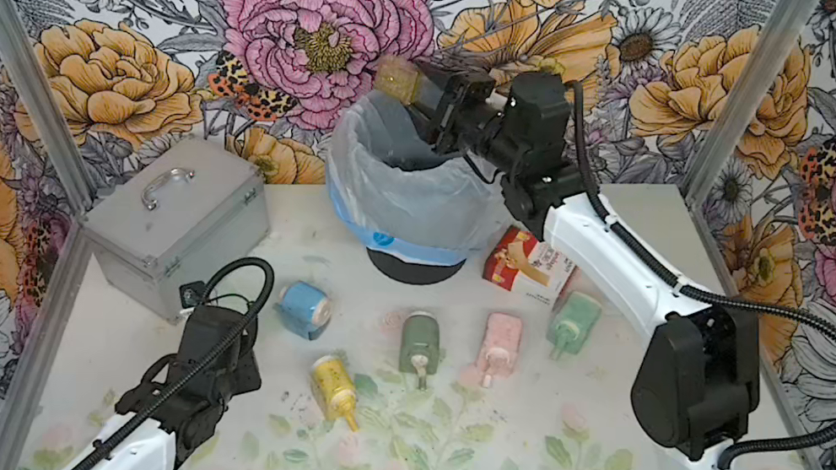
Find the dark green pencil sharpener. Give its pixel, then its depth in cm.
(421, 353), 92.8 cm
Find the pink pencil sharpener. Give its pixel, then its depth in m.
(497, 356), 0.938 m
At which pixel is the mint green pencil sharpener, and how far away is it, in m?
(571, 326), 0.961 m
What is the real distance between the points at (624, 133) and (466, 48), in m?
0.362
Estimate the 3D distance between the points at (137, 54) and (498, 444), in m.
0.836
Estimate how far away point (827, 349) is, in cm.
93.1
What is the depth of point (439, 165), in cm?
88.5
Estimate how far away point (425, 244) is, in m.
0.988
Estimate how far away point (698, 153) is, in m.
1.220
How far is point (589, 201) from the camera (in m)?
0.653
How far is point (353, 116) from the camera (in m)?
0.959
